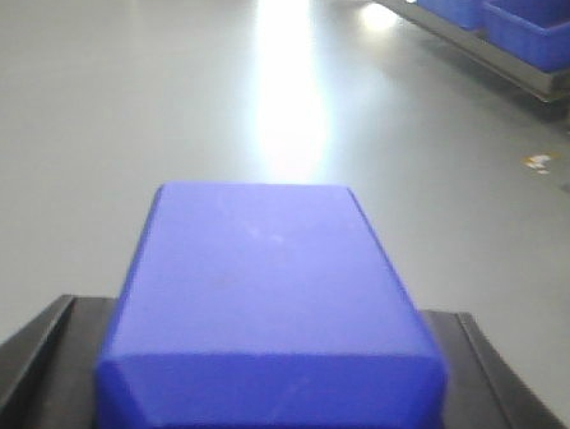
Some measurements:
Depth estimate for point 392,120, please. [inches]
92.4
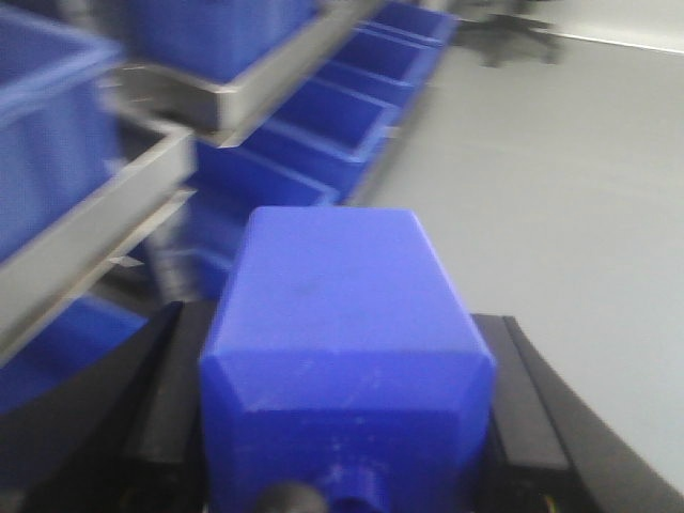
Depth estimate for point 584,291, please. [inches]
58.5
